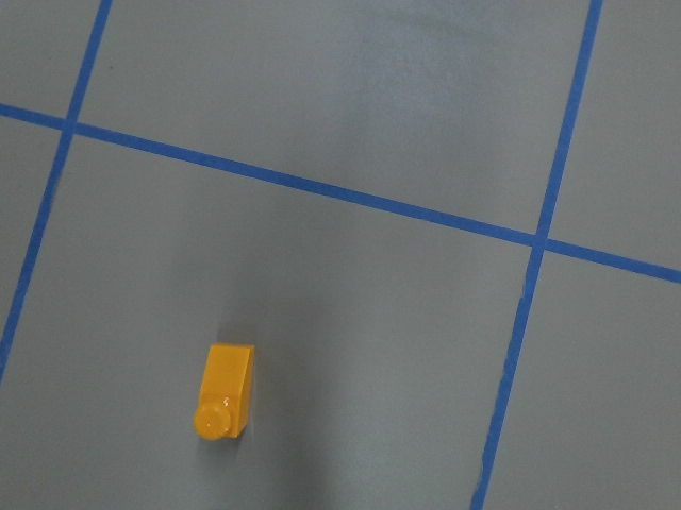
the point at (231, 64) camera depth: 16.3 inches.
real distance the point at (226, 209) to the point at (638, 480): 15.6 inches.
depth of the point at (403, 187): 15.9 inches.
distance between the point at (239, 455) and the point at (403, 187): 10.0 inches.
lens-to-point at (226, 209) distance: 16.0 inches.
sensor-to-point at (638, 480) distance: 15.3 inches.
